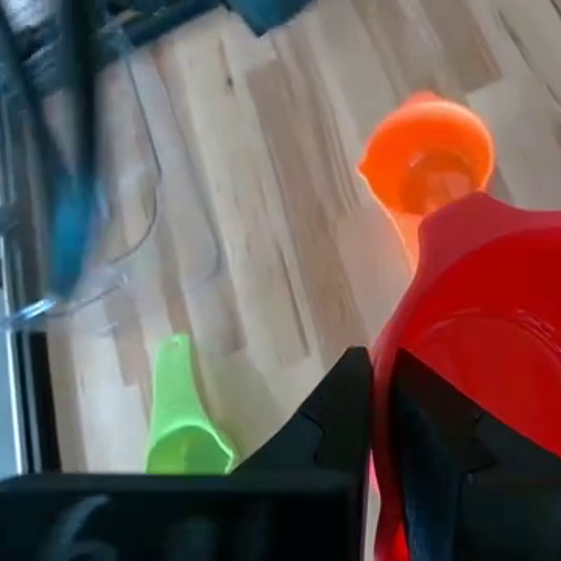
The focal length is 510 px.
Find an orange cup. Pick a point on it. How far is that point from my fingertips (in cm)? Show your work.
Where the fingertips would meet: pixel (380, 373), depth ≈ 11.0 cm
Orange cup: pixel (429, 162), depth ≈ 36.3 cm
Ahead = object depth - fingertip depth = 36.3 - 11.0 = 25.3 cm
Right of the fingertips ≈ 5.9 cm
Down from the fingertips ≈ -10.7 cm
Total distance = √(ahead² + right² + down²) = √(25.3² + 5.9² + (-10.7)²) = 28.1 cm
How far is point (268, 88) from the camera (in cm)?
44.7
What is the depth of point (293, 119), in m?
0.432
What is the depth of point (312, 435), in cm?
6.7
